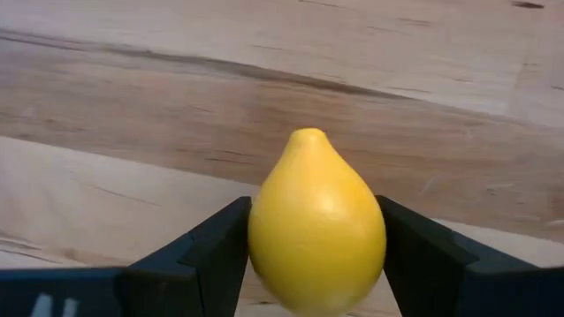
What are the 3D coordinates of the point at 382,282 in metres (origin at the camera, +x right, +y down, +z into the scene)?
(0.044, 0.055, 0.125)

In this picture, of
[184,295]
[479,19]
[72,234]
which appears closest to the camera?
[184,295]

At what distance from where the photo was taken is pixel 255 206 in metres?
0.09

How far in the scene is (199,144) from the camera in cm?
11.3

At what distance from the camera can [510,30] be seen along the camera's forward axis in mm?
101

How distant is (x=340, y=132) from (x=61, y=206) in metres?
0.12

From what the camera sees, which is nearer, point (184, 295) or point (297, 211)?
point (184, 295)

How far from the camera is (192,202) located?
119mm

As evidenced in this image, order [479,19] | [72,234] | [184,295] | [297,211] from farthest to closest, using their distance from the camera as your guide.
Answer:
[72,234], [479,19], [297,211], [184,295]

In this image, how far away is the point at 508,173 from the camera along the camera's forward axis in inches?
4.41

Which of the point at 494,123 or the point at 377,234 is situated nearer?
the point at 377,234

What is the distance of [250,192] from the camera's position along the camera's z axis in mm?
117

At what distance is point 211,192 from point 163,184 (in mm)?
20

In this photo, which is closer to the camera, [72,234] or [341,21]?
[341,21]

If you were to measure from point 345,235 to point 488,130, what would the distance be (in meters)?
0.08

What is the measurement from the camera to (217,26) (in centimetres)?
10.4

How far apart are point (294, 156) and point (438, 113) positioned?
6.2 centimetres

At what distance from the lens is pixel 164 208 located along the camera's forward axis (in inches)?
4.72

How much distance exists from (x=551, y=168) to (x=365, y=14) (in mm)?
95

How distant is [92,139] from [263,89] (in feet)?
0.24

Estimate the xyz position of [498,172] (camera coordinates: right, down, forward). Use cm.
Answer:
(8.6, 0.6, 11.2)

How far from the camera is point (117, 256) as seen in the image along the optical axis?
125 millimetres

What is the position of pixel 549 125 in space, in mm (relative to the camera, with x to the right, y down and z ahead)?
(103, -13, 108)
